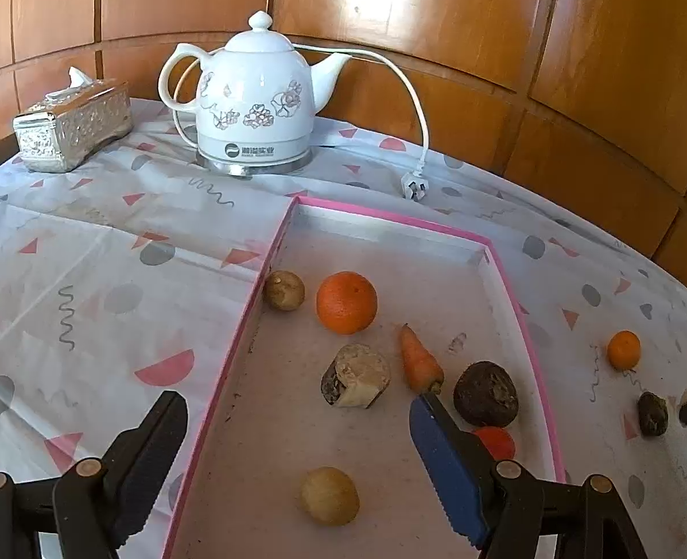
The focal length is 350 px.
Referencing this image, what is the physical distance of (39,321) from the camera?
176 millimetres

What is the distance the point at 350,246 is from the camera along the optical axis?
296 millimetres

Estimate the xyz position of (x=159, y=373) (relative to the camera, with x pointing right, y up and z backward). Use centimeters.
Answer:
(-10.3, -5.3, -17.5)

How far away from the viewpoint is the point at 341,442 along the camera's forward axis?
16.6 centimetres

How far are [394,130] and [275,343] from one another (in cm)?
39.6

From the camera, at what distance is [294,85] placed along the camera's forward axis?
1.106 feet

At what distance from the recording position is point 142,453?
2.68 inches

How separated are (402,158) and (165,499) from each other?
460mm

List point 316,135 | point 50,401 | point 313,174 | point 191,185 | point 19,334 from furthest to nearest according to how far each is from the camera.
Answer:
1. point 316,135
2. point 313,174
3. point 191,185
4. point 19,334
5. point 50,401

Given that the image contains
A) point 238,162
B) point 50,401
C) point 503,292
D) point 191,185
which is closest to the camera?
point 50,401

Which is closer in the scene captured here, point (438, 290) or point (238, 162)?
point (438, 290)

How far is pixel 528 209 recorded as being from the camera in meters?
0.45

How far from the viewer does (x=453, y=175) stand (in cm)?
46.4

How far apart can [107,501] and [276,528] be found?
10.0 cm

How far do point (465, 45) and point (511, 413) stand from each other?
45.0cm

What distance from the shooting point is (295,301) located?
0.713 ft

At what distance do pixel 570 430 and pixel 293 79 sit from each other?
1.343 feet

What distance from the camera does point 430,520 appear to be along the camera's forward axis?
14.1cm

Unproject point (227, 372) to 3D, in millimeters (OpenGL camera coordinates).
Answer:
(-55, -45, -159)

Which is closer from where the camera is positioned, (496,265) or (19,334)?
(19,334)

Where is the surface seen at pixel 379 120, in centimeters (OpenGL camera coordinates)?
(5.8, 23.1, -47.9)

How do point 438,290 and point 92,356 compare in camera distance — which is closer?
point 92,356

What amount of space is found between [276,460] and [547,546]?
0.507ft
